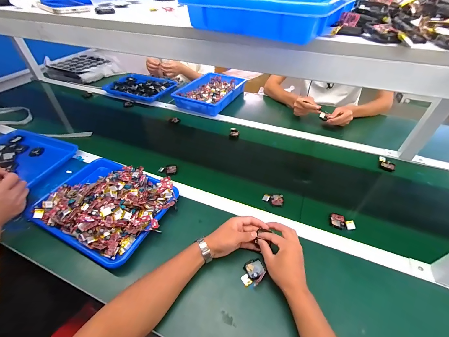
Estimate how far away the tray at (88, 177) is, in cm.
57.8
